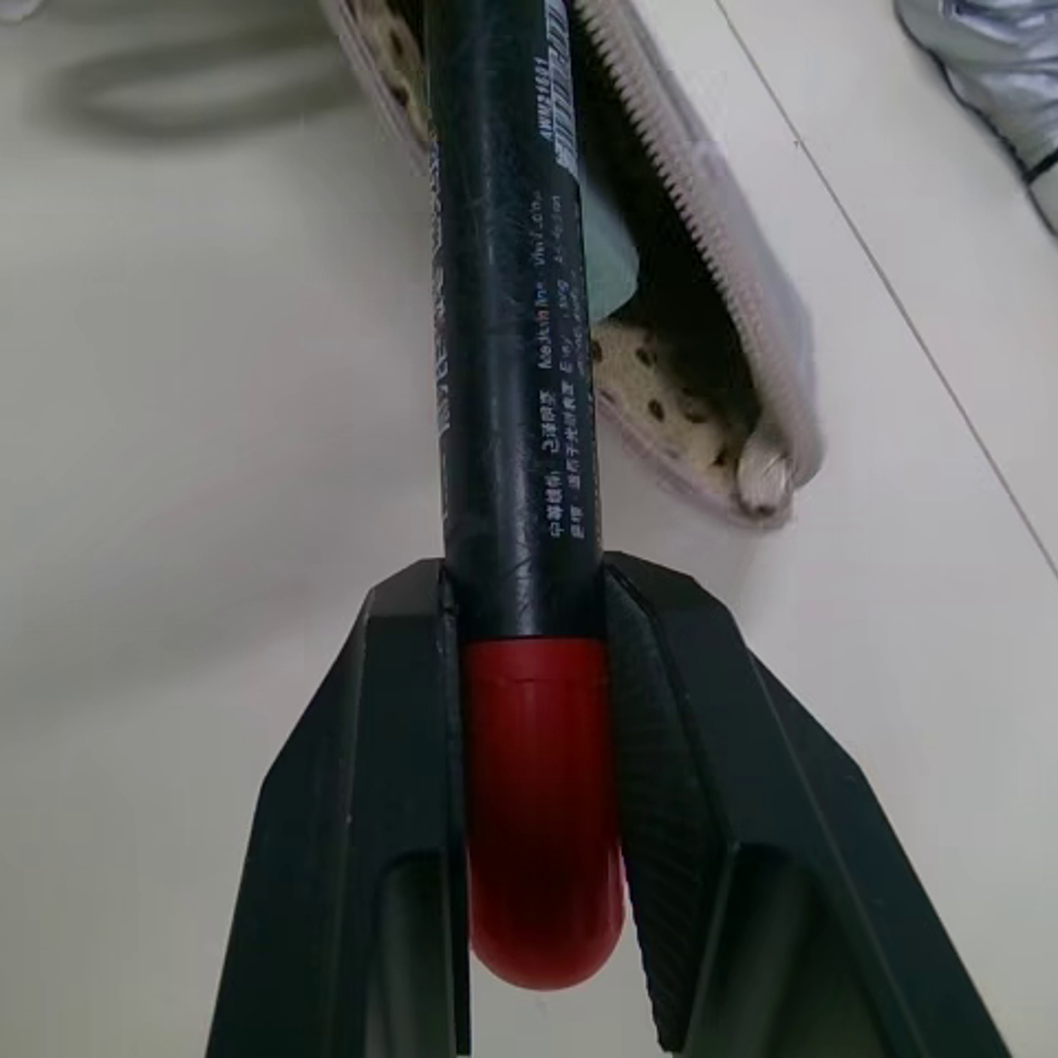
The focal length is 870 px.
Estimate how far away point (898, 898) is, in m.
0.06
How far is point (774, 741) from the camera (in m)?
0.07
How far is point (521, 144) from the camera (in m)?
0.10
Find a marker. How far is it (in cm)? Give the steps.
Pixel: (516, 424)
Edge pixels: (444, 497), (596, 488)
Apparent size = √((596 − 444)² + (497 − 488)²) = 152 px
Physical size ≈ 1.6 cm
Distance = focal length × physical size / apparent size = 870 × 1.6 / 152 = 9.2 cm
